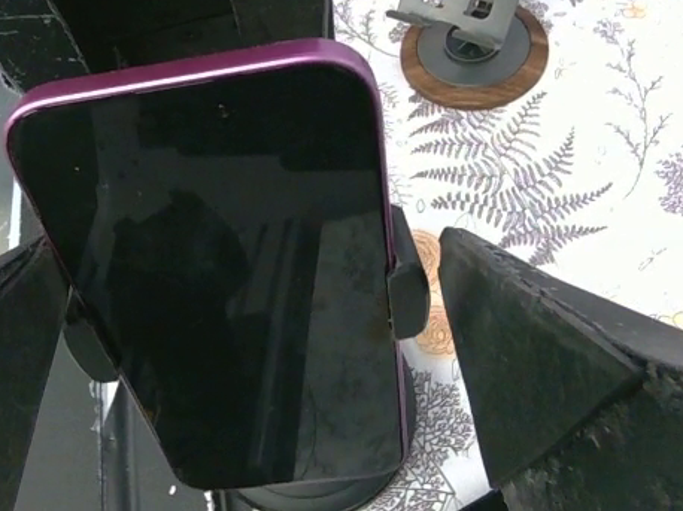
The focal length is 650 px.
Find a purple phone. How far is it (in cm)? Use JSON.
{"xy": [200, 170], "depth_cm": 12.1}
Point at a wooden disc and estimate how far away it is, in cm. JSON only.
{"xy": [463, 97], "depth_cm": 41.0}
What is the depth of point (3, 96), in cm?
53.3
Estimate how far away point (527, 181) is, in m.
0.376
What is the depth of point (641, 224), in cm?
34.6
